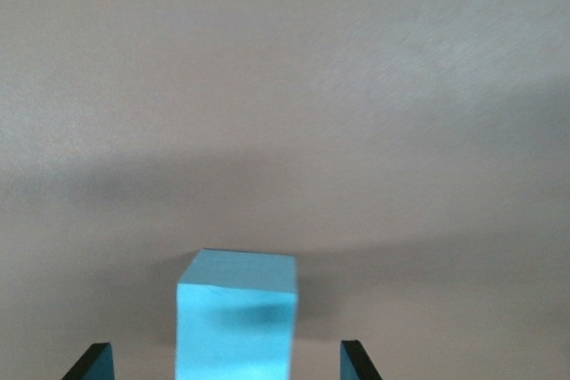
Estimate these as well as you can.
tool tip to the teal-blue cube seen at (x=236, y=296) along axis: 3.6 centimeters
TCP correction for the teal-blue cube seen at (x=236, y=296): right by 0.2 centimeters / up by 0.9 centimeters
